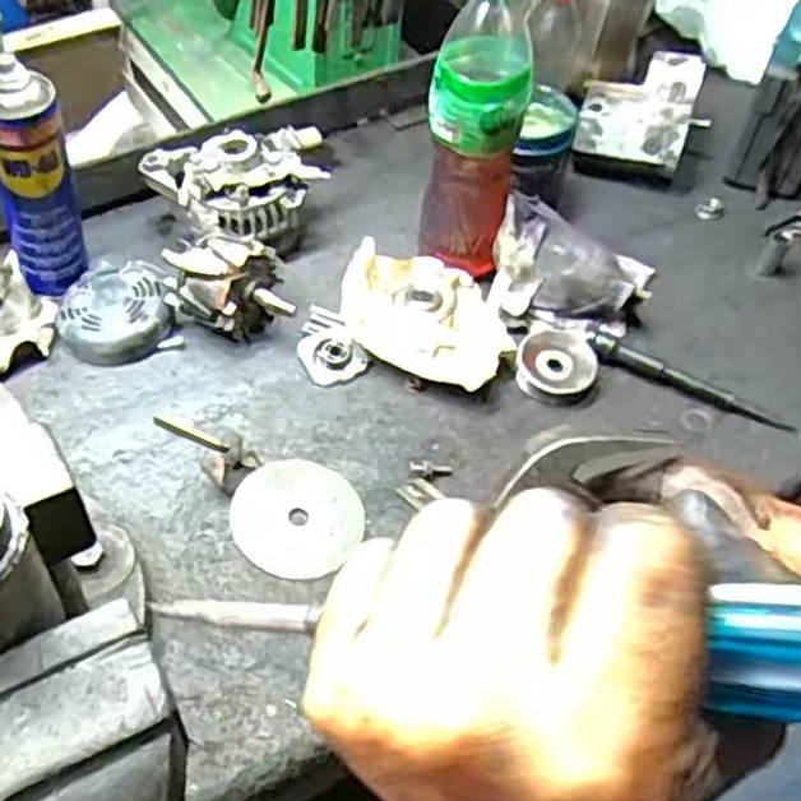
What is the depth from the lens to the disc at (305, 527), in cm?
68.2
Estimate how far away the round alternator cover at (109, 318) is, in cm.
79.3
